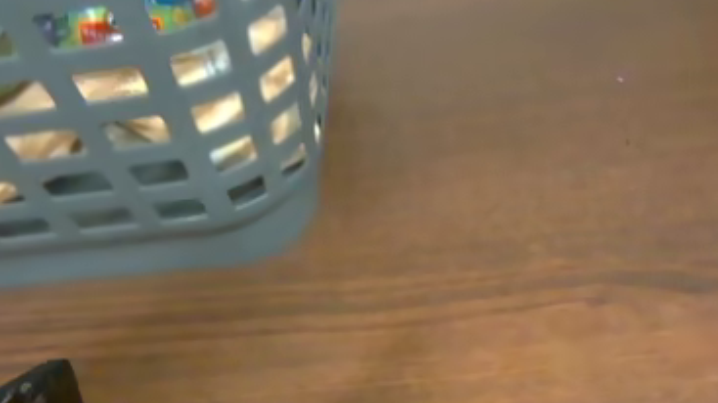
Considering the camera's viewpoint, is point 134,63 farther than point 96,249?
No

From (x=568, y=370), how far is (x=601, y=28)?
265 mm

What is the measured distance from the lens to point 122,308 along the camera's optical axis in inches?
12.25

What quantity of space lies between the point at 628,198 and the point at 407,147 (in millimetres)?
123

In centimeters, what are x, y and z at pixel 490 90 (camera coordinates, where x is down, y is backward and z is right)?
(-6.9, -38.5, 8.2)

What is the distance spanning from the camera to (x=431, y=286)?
289 millimetres

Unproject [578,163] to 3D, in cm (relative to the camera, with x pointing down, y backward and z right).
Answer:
(-2.0, -32.8, 11.7)

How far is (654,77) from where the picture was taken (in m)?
0.369

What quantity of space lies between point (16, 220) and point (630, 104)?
32.1 centimetres

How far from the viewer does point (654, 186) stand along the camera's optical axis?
307mm

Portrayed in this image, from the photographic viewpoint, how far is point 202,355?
284 mm

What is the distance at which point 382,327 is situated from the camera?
27.8 centimetres

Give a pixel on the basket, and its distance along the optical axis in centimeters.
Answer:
[90, 210], 28.8 centimeters

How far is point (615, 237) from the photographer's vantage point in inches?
11.38

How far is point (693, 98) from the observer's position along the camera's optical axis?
1.147ft

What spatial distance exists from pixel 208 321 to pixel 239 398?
0.044 m

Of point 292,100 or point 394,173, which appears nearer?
point 292,100

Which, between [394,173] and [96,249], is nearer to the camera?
[96,249]
